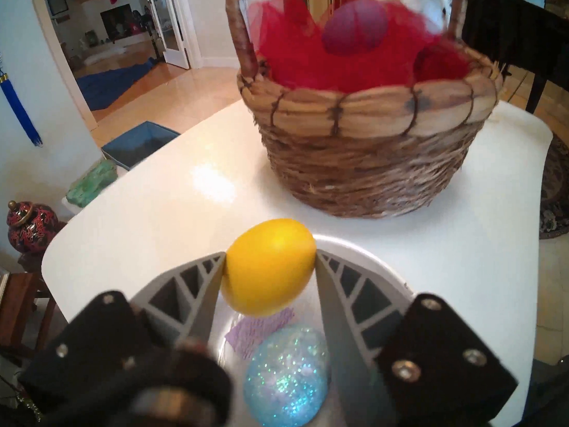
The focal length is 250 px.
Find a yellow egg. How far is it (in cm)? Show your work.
Position in the image: (270, 262)
Edges: (261, 316), (276, 219)
Apparent size = sqrt((276 - 261)^2 + (316 - 219)^2) = 98 px
Actual size: about 4.7 cm
Distance from the camera = focal length * actual size / apparent size = 250 * 4.7 / 98 = 12.0 cm
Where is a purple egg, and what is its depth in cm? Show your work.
Position in the image: (355, 30)
Edges: (346, 3), (362, 53)
Apparent size = sqrt((362 - 346)^2 + (53 - 3)^2) = 52 px
Actual size: about 3.9 cm
Distance from the camera = focal length * actual size / apparent size = 250 * 3.9 / 52 = 18.8 cm
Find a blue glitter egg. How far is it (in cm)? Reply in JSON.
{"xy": [286, 385], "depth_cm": 10.2}
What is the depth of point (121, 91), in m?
2.906
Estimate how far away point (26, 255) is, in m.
0.789
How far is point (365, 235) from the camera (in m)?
0.219
